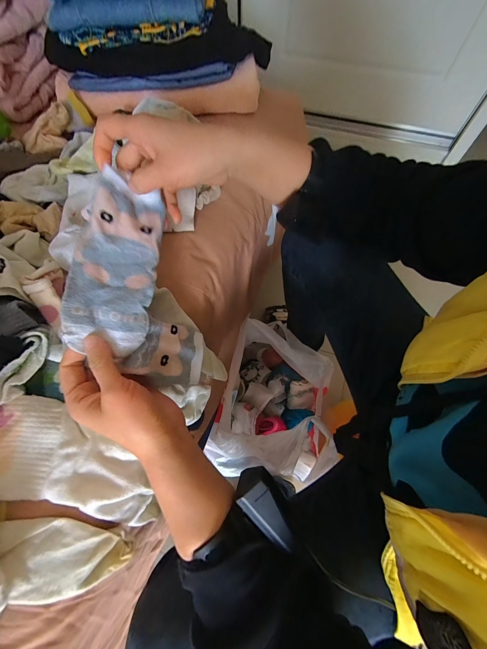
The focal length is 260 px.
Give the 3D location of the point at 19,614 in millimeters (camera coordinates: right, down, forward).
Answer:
(-182, 236, 214)

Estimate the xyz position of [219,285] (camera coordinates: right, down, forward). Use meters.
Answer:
(-0.035, -0.057, 0.382)

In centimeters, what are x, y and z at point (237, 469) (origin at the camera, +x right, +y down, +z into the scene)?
(-1.3, 32.6, 59.5)

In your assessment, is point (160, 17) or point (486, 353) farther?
point (160, 17)

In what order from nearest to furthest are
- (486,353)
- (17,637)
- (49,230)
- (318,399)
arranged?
(486,353), (17,637), (49,230), (318,399)

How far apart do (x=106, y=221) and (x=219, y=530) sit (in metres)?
0.301

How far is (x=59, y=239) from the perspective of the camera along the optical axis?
301 mm

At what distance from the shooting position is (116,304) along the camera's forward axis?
9.88 inches

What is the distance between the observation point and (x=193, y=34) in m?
0.402

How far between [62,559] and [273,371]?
1.854 feet

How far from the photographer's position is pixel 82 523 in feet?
0.794

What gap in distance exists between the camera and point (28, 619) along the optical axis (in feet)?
0.706

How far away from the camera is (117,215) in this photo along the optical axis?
26.2cm

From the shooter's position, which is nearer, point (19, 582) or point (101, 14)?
point (19, 582)

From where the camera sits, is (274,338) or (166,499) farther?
(274,338)

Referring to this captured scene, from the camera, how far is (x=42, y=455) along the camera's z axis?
9.61 inches

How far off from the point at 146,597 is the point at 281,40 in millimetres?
1440

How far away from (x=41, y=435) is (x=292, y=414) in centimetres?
54.1

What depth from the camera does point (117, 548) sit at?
258 mm

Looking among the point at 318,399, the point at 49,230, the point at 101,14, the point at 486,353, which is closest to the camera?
the point at 486,353

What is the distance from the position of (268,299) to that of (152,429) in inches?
26.34

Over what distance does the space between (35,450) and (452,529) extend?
0.317m

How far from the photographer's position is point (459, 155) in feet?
4.273
